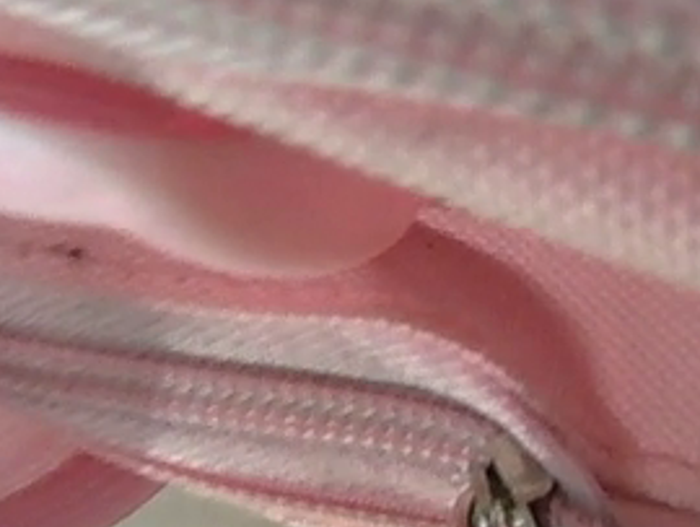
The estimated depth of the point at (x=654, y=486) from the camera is 7 centimeters.
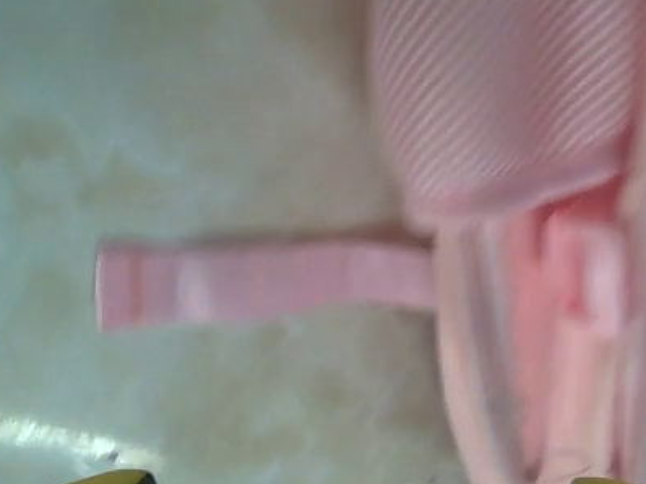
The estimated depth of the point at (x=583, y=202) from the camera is 17 centimeters.
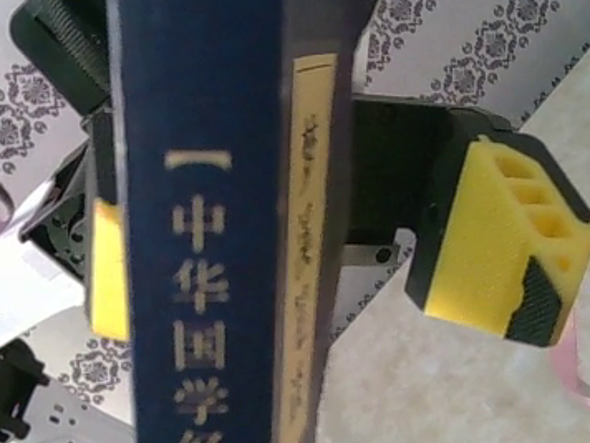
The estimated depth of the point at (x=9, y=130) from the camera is 71 centimeters.
